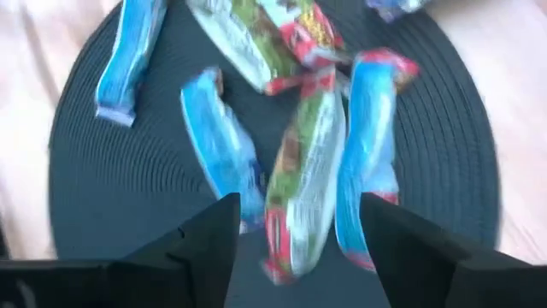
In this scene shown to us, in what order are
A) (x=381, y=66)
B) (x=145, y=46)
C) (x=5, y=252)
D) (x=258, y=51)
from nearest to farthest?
(x=381, y=66), (x=258, y=51), (x=145, y=46), (x=5, y=252)

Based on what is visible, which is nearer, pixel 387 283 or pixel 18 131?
pixel 387 283

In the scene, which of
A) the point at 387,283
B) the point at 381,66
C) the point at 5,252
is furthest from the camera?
the point at 5,252

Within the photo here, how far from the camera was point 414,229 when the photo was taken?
73mm

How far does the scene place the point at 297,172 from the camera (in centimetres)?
16.1

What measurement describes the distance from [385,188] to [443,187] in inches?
1.48

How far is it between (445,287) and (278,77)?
0.465 feet

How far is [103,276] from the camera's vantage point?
0.035 meters

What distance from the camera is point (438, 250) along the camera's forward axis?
0.063 meters

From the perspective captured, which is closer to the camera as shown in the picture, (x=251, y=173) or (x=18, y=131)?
(x=251, y=173)

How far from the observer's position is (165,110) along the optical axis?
0.750ft

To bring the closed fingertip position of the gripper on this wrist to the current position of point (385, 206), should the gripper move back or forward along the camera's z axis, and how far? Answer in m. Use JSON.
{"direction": "back", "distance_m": 0.019}

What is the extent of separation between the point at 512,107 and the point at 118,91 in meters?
0.273

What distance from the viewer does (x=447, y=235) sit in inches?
2.75

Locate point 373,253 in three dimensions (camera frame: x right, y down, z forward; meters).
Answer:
(0.034, 0.033, 0.093)

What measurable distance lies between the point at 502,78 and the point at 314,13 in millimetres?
113

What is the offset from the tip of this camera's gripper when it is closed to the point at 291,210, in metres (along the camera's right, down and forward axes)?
(-0.001, 0.013, 0.050)

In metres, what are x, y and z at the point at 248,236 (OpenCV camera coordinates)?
(-0.019, 0.057, 0.197)

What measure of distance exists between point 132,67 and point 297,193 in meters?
0.176

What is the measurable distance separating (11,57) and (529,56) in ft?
1.515

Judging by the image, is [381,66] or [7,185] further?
[7,185]

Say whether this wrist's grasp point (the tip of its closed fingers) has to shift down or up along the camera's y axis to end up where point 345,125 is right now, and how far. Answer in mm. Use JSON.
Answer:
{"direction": "up", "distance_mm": 37}

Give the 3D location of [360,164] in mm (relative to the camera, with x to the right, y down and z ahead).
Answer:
(47, 5, 151)

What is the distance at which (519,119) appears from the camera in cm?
14.9

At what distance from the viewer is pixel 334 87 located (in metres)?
0.164

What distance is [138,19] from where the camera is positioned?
22.6 centimetres

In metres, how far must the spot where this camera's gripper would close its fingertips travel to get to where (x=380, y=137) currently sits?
0.068
